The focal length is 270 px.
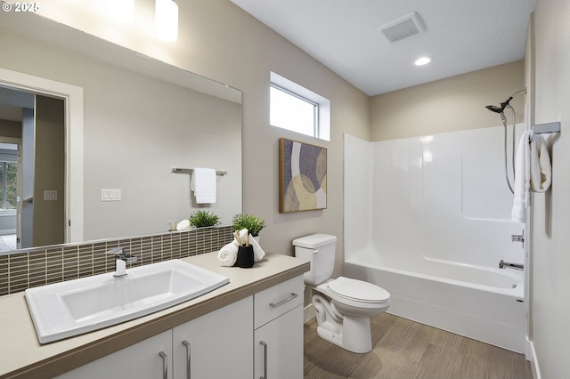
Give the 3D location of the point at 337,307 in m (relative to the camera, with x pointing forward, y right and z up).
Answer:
(2.13, 0.41, -0.93)

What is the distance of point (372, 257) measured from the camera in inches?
134

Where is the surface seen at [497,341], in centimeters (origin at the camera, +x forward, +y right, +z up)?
(215, 169, -121)

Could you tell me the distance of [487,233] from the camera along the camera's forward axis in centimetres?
276

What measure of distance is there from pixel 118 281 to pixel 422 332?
245 cm

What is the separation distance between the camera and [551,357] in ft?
4.21

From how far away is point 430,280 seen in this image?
96.9 inches

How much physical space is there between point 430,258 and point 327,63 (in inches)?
95.6

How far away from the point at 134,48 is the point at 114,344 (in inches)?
53.2

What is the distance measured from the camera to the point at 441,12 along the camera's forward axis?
1.92 m

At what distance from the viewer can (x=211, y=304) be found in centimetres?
100

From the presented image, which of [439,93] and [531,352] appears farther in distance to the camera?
[439,93]

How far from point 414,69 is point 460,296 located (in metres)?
2.24

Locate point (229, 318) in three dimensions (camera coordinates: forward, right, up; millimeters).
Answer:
(1074, -222, -513)

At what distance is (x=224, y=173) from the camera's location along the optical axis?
5.82ft

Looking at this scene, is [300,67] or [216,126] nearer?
[216,126]

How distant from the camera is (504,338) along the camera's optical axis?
2121 millimetres

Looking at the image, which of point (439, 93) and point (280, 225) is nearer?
point (280, 225)

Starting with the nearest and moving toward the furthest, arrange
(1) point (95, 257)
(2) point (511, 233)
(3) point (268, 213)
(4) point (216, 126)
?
(1) point (95, 257)
(4) point (216, 126)
(3) point (268, 213)
(2) point (511, 233)

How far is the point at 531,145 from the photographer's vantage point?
1.32 meters

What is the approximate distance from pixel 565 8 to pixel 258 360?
192 cm

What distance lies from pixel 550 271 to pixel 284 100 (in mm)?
2185

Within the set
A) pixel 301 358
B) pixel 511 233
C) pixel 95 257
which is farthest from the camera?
pixel 511 233
